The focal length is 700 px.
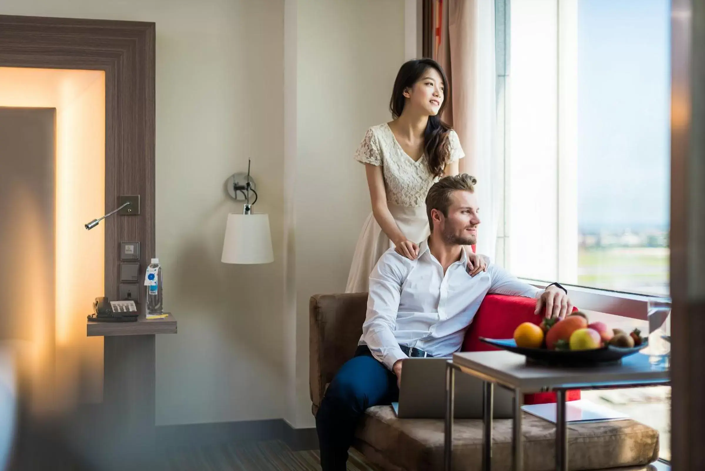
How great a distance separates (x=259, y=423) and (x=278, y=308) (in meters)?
0.61

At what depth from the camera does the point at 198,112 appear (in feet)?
11.8

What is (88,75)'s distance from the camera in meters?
3.43

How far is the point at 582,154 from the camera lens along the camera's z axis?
2.80 metres

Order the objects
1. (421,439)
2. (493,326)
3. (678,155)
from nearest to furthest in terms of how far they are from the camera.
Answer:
(678,155)
(421,439)
(493,326)

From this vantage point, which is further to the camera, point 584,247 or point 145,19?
point 145,19

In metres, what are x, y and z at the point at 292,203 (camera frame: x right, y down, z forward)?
(-0.30, -0.16, 3.52)

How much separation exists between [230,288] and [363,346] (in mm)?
1338

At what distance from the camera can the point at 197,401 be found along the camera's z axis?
3.61 m

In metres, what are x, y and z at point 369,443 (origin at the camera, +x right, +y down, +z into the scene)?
(0.05, 0.64, 2.15)

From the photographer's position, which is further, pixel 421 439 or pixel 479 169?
pixel 479 169

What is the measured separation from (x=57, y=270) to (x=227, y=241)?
2.94 ft

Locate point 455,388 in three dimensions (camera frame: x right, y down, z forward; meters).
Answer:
(0.30, 0.44, 2.03)

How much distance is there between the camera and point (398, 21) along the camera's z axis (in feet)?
12.0

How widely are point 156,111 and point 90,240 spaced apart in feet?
2.38

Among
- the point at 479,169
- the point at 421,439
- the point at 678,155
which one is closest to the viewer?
the point at 678,155

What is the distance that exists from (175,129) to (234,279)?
0.82m

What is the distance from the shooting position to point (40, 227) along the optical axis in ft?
11.4

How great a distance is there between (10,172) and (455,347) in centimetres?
233

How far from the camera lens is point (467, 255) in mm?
2584

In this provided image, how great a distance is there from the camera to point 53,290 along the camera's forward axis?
11.4 ft

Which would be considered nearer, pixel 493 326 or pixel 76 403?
pixel 493 326

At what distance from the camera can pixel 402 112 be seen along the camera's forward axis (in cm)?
298
